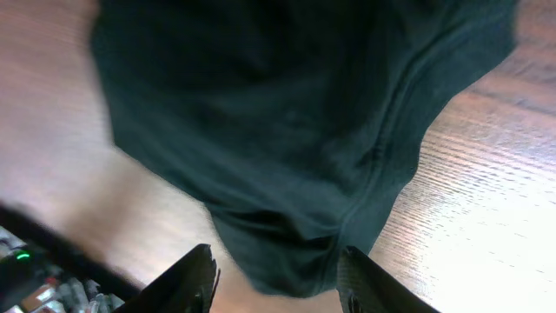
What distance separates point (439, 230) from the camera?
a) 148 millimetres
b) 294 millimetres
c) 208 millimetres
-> a
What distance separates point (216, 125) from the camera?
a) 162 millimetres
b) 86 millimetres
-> a
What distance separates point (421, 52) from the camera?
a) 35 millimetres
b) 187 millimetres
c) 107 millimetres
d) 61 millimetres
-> c
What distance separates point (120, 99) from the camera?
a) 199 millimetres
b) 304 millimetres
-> a
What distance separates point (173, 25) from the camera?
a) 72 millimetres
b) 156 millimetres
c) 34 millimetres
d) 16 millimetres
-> b
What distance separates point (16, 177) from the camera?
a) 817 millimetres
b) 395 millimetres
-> b
